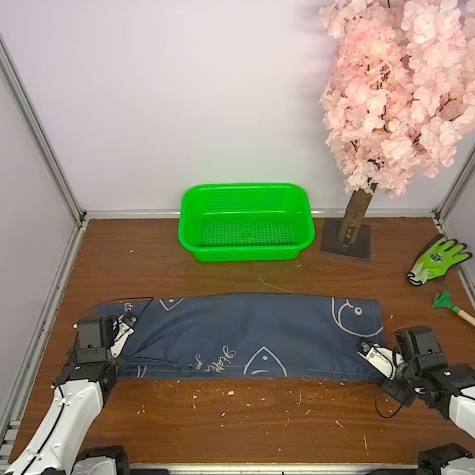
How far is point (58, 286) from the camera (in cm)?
110.9
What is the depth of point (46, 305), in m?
1.087
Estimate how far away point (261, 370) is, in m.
0.885
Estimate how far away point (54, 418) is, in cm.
52.1
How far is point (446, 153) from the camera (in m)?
0.750
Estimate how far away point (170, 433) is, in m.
0.827
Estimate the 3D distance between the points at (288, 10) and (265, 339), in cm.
73.5
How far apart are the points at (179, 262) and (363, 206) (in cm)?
53.2
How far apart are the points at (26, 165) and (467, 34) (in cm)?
111.1
